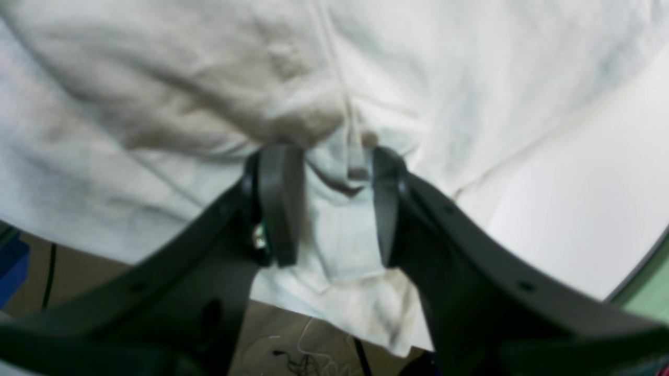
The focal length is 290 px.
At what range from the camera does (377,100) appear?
4.74 inches

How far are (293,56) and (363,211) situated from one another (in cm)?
6.7

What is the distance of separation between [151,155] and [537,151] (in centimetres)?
17.6

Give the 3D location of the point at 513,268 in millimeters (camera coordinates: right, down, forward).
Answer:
(38, 17, 62)

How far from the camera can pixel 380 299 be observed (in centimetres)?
15.1

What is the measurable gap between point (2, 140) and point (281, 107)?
107mm

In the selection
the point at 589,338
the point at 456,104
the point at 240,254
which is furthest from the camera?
the point at 456,104

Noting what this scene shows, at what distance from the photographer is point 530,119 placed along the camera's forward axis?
0.129 meters

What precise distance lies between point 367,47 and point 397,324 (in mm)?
137

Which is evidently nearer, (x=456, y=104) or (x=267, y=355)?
(x=456, y=104)

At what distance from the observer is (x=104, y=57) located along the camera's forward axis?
0.102 metres

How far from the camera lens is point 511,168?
142 millimetres

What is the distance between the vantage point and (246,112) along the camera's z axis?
0.117 meters

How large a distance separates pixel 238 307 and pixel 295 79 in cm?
8.5

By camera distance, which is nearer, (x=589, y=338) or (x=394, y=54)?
(x=589, y=338)

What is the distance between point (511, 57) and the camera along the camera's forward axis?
12.1 centimetres

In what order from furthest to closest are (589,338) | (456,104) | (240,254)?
(456,104) > (240,254) > (589,338)

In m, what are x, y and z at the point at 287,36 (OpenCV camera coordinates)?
(-0.018, -0.057, 0.108)

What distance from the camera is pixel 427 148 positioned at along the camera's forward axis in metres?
0.131

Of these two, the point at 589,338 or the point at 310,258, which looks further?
the point at 310,258

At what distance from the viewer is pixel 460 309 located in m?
0.070

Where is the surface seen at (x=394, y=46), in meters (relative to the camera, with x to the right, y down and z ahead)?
(0.024, -0.056, 0.113)
